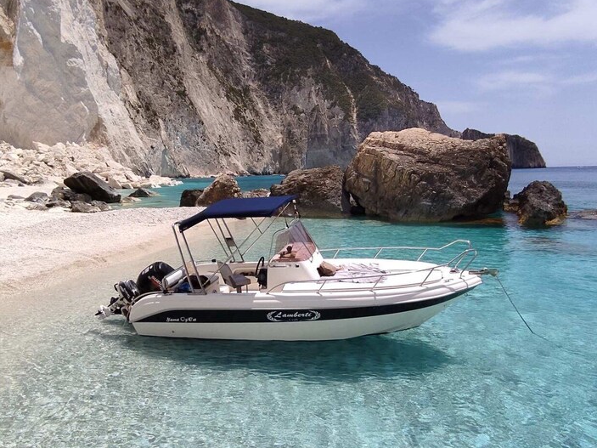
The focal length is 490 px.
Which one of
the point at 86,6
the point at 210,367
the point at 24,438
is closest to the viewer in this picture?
the point at 24,438

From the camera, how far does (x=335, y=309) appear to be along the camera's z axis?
701 cm

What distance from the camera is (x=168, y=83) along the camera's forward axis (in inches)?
3086

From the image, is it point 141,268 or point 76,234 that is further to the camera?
point 76,234

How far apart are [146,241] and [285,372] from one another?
1252 centimetres

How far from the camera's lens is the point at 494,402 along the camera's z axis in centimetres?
600

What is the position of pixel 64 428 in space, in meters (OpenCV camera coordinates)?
(-2.63, 2.29, 5.50)

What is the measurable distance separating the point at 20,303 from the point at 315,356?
659 cm

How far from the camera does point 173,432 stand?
17.7ft

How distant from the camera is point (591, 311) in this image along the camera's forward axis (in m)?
9.74

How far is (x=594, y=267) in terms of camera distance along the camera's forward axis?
13757 mm

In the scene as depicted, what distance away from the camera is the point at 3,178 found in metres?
32.6

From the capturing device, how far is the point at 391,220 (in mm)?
24233

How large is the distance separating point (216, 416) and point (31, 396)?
2.46 meters

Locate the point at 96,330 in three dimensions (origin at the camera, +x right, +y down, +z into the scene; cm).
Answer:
(-359, 189, 870)

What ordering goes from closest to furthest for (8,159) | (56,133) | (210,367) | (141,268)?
(210,367) → (141,268) → (8,159) → (56,133)

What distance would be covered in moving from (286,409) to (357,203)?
21520 millimetres

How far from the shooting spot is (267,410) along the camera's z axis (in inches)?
231

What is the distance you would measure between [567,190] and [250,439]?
191ft

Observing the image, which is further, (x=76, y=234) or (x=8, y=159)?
(x=8, y=159)

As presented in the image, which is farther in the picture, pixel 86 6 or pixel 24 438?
pixel 86 6

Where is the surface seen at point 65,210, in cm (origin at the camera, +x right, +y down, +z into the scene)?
(-1192, -70, 2507)

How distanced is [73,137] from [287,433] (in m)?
48.9
